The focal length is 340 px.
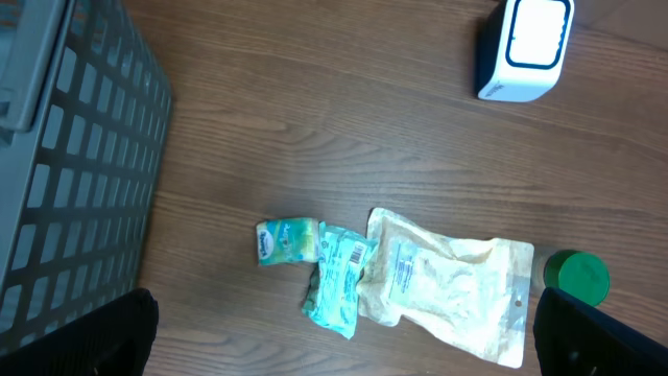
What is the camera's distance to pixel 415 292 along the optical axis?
0.421 meters

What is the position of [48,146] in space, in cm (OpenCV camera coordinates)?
(-18.2, -2.7, 21.2)

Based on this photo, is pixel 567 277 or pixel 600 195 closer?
pixel 567 277

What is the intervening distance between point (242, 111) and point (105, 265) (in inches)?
9.33

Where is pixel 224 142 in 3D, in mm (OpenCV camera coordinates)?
(-145, -61, 443)

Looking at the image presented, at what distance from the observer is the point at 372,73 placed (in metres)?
0.468

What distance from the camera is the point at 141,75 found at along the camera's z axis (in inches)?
12.82

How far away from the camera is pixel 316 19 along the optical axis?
0.465 metres

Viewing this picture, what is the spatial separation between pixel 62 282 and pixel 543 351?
314mm

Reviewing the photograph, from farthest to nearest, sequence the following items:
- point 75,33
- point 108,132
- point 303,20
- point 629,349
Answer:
point 303,20, point 108,132, point 75,33, point 629,349

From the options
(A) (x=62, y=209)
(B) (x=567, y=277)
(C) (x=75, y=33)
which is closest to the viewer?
(C) (x=75, y=33)

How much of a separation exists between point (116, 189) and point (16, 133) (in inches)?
5.32

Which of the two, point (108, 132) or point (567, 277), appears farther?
point (567, 277)

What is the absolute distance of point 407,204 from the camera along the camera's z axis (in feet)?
1.517

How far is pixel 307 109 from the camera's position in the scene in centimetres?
45.6

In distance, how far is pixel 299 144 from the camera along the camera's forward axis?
17.81 inches

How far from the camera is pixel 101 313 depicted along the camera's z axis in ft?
0.247

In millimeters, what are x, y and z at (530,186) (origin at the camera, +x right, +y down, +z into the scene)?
(279, -4, 482)

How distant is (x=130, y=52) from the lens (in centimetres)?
29.7

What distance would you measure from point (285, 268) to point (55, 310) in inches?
9.39

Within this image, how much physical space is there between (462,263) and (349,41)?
337mm

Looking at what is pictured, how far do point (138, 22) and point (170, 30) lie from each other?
0.042 meters

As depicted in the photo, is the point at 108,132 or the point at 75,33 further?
the point at 108,132
